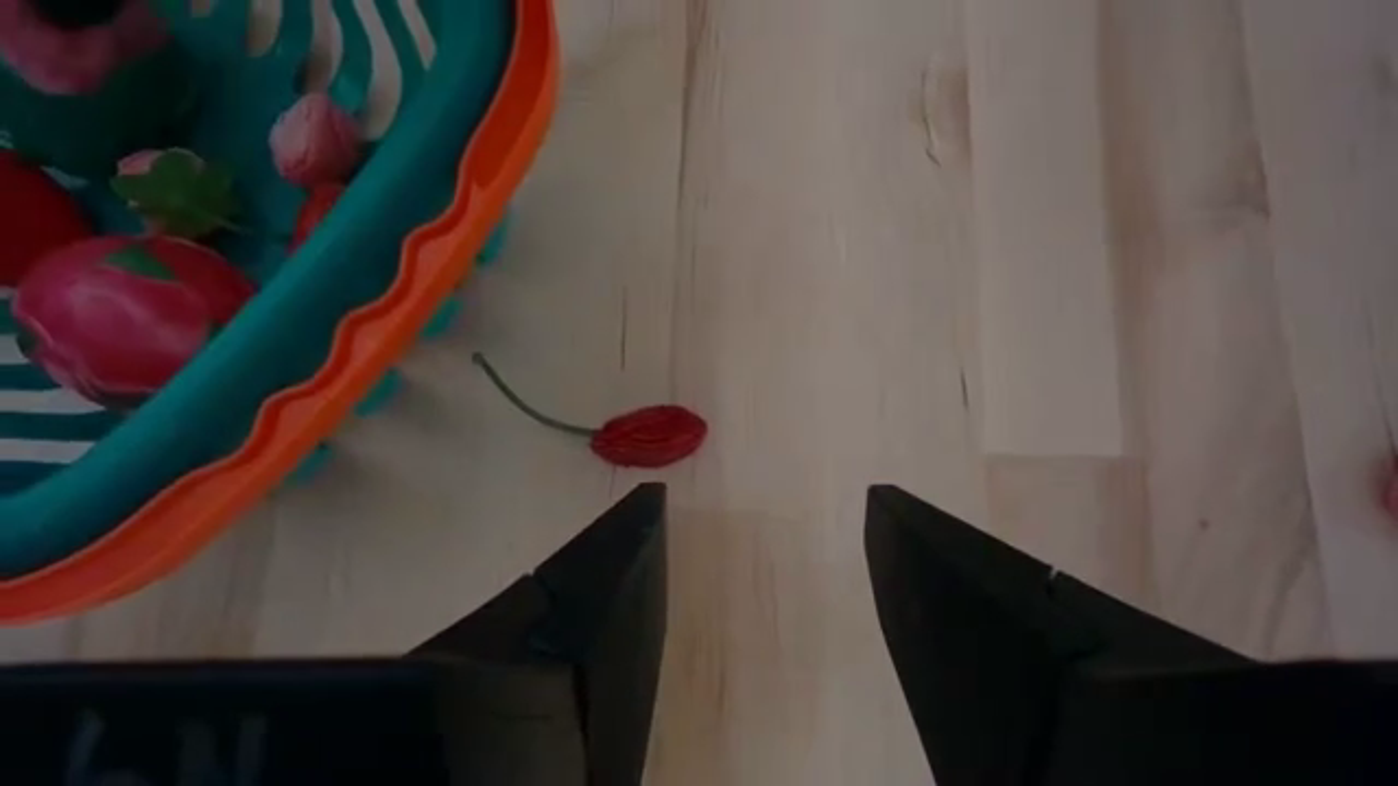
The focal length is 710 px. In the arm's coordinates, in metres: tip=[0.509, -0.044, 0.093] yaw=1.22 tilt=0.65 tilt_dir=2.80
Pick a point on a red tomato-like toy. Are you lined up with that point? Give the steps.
Red tomato-like toy: pixel (127, 298)
Going straight down, the gripper lands at: (745, 567)
Gap right in the picture: about -0.148 m
Gap up in the picture: about 0.059 m
Picture right, in the arm's axes = (cos(yaw), sin(yaw)) = (cos(1.22), sin(1.22)) = (0.344, 0.939)
Picture up, in the arm's axes = (-sin(yaw), cos(yaw)) = (-0.939, 0.344)
Move = gap right * picture right + gap up * picture up = -0.148 * (0.344, 0.939) + 0.059 * (-0.939, 0.344) = (-0.106, -0.119) m
Goal = tip + move = (0.509, -0.044) + (-0.106, -0.119) = (0.403, -0.163) m
Length of the move = sqrt((-0.106)^2 + (-0.119)^2) = 0.159 m
Lined up (within 0.02 m)? 0.159 >= 0.02, so no
